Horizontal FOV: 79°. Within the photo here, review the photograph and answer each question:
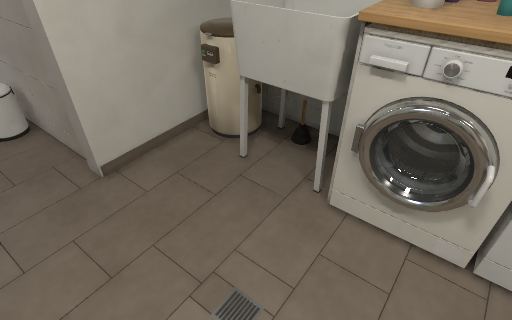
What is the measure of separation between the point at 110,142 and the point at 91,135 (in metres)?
0.118

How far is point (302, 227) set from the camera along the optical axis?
4.749 feet

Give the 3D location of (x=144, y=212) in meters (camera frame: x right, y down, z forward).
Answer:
(-0.543, 0.256, 1.521)

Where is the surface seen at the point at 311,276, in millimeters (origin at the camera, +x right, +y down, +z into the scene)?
(222, 465, 1247)

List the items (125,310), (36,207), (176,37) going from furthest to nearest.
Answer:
(176,37)
(36,207)
(125,310)

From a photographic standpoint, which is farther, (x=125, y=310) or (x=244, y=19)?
(x=244, y=19)

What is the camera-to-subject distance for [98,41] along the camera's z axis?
1.445 meters

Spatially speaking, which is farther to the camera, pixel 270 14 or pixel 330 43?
pixel 270 14

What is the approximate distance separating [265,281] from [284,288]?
78 millimetres

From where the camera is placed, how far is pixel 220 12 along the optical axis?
1.981 metres

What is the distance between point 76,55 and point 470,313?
1.895 meters

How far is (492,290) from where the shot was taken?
120.1cm

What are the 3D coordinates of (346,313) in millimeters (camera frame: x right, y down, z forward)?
(327, 555, 1129)

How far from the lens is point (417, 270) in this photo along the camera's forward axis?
126.9cm

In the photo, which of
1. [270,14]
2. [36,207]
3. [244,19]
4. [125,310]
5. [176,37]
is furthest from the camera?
[176,37]

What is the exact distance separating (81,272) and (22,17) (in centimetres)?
116.9

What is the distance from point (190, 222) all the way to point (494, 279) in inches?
49.79

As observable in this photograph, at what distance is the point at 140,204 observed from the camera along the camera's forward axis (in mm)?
1564

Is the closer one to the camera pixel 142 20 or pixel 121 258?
pixel 121 258

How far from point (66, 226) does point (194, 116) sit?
1.022m

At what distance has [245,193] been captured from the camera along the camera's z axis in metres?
1.629

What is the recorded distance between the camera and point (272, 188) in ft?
5.445

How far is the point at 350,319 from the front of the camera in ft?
3.649
